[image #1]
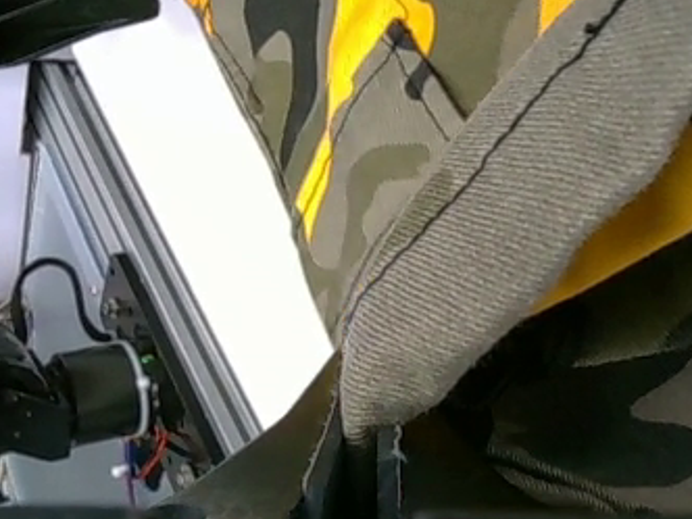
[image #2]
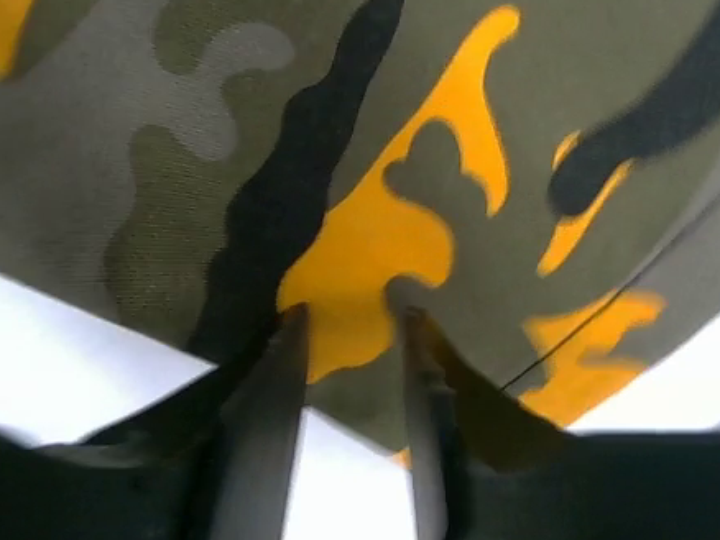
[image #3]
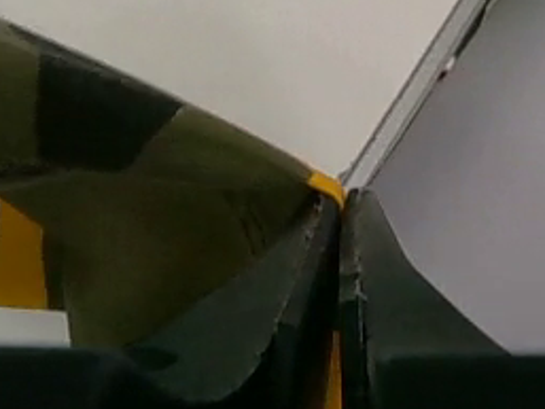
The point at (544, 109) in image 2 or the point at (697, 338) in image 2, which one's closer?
the point at (544, 109) in image 2
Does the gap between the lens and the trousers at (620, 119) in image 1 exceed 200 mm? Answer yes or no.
no
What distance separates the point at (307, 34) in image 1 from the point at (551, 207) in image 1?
252 mm
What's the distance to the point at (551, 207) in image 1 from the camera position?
91 mm
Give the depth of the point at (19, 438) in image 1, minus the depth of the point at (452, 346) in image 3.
406 mm
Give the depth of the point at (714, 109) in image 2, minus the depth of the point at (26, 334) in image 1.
-727 mm
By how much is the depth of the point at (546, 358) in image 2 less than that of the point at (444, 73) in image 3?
274 mm
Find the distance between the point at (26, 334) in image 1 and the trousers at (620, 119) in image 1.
864 mm
